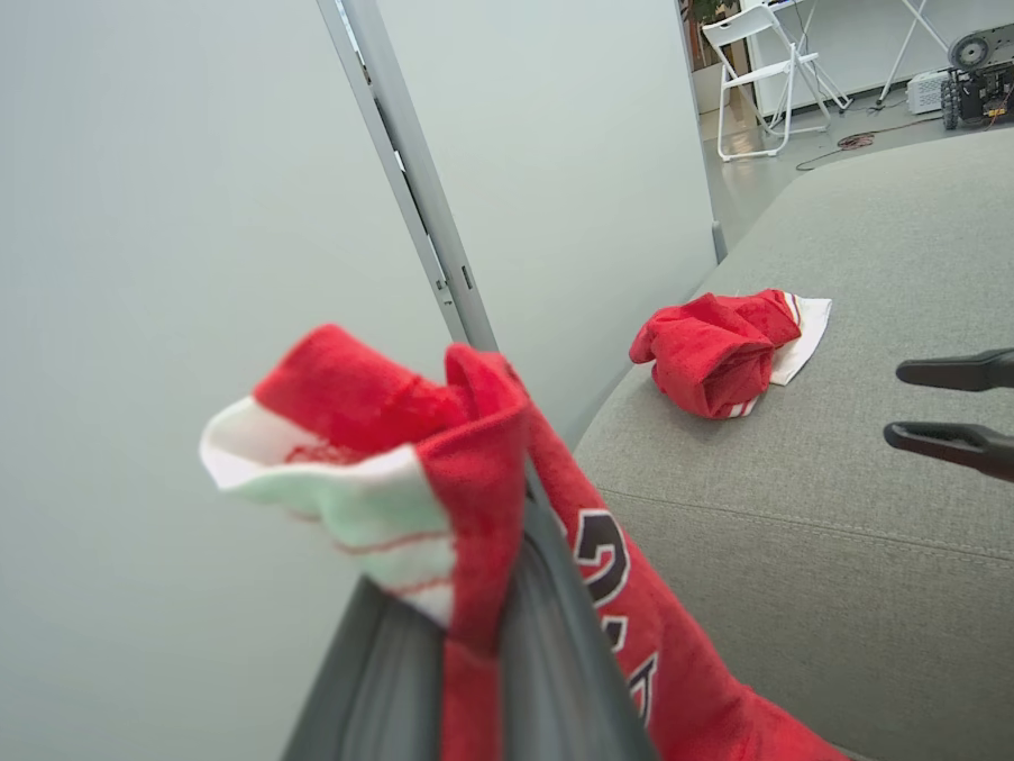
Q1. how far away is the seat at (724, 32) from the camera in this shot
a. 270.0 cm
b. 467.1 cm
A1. a. 270.0 cm

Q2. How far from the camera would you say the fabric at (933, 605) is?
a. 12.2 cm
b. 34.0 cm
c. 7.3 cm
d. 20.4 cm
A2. b. 34.0 cm

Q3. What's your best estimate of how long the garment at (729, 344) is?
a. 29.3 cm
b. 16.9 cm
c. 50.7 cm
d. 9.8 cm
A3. b. 16.9 cm

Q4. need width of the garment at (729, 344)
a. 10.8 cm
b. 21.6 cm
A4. a. 10.8 cm

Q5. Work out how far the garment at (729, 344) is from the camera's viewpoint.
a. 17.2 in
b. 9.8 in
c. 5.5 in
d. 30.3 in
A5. a. 17.2 in

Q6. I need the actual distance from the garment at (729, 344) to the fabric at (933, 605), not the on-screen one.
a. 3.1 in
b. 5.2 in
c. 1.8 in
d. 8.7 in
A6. d. 8.7 in

